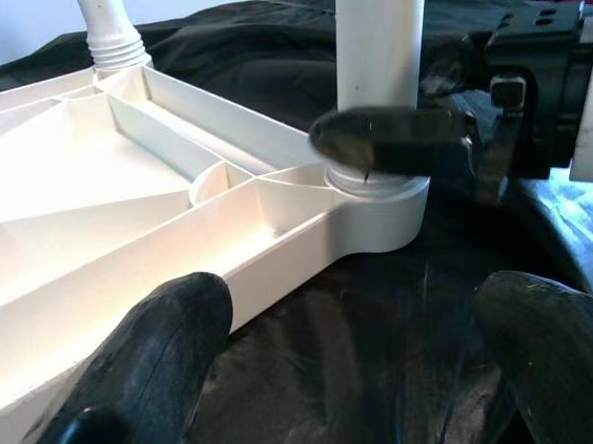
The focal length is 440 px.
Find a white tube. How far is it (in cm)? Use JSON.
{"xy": [115, 41], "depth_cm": 36.6}
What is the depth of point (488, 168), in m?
0.16
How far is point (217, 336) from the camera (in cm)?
9.3
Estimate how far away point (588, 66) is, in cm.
14.7
